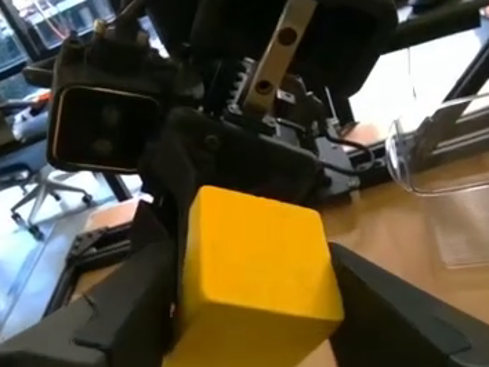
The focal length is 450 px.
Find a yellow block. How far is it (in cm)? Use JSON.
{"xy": [260, 304], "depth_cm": 8.3}
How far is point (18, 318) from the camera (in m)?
2.36
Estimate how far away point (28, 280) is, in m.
2.63
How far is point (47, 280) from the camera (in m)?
2.56
